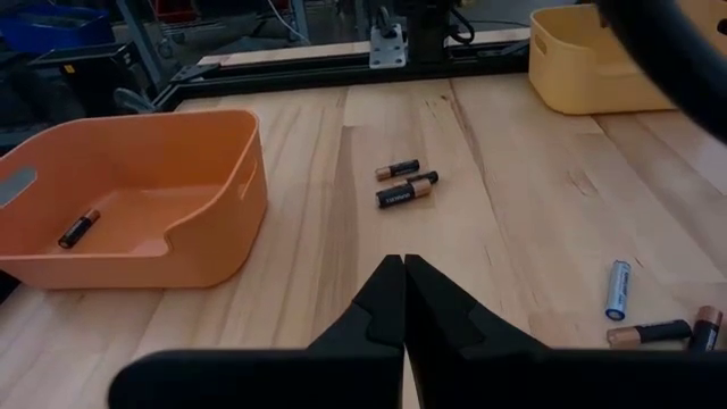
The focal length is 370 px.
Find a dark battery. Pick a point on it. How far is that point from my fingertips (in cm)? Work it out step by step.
Where the fingertips would meet: pixel (400, 272), depth ~ 11.0 cm
Dark battery: pixel (78, 228), depth ~ 32.2 cm
Ahead = object depth - fingertip depth = 32.2 - 11.0 = 21.2 cm
Right of the fingertips ~ -26.4 cm
Down from the fingertips ~ -0.1 cm
Distance = sqrt(ahead**2 + right**2 + down**2) = sqrt(21.2**2 + (-26.4)**2 + (-0.1)**2) = 33.9 cm
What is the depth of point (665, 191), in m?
0.304
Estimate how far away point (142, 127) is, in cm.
33.5
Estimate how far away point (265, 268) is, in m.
0.283
